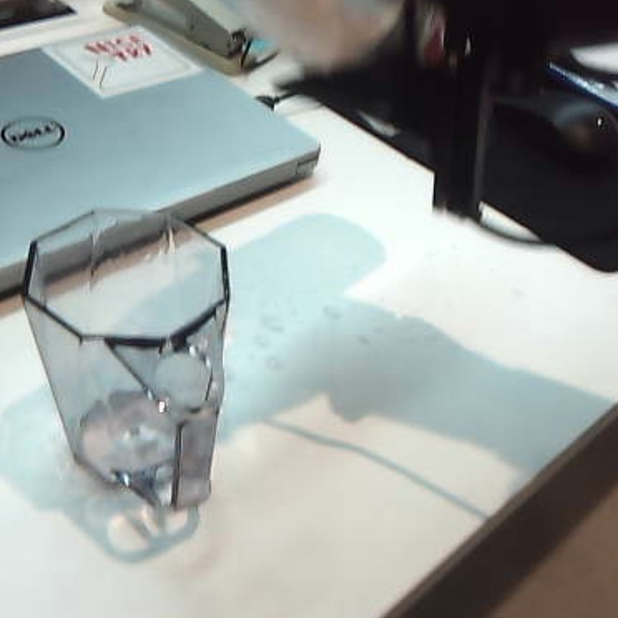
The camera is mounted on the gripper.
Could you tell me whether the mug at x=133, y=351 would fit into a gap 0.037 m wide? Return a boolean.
False
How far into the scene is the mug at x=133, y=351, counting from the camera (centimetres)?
26.3 cm
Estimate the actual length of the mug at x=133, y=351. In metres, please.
0.119 m
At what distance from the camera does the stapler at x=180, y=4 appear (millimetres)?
632 mm
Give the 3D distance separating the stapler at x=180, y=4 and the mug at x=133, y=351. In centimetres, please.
47.3 cm
